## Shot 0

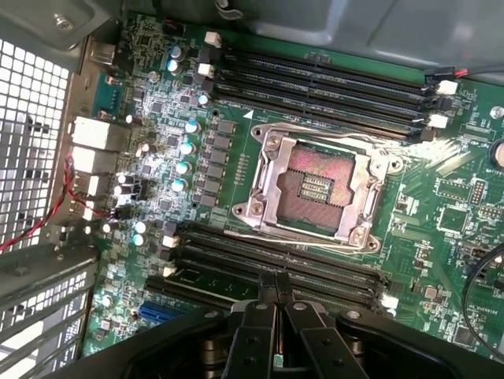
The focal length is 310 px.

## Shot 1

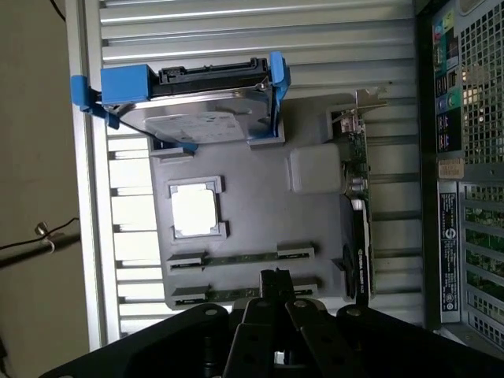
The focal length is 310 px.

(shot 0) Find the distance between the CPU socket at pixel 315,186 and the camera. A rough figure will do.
approximately 0.21 m
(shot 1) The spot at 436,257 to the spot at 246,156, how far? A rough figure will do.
approximately 0.22 m
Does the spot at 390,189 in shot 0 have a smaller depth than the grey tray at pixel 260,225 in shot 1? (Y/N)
Y
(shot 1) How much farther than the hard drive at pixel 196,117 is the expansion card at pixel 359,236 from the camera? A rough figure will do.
approximately 0.04 m
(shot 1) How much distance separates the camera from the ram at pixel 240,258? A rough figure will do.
approximately 0.32 m
